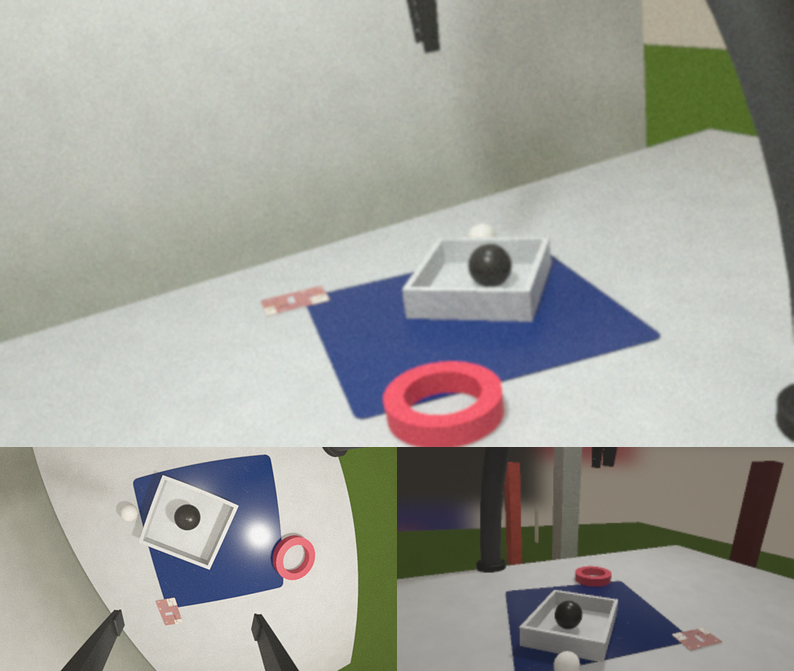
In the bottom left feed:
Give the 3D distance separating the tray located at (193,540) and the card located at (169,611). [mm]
I'd say 209mm.
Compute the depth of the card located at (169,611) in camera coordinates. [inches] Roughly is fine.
The camera is 21in from the card located at (169,611).
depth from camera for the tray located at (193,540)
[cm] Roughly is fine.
About 46cm.
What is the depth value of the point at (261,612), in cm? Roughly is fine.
Maybe 53cm.
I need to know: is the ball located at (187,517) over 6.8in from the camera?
Yes
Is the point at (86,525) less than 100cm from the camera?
Yes
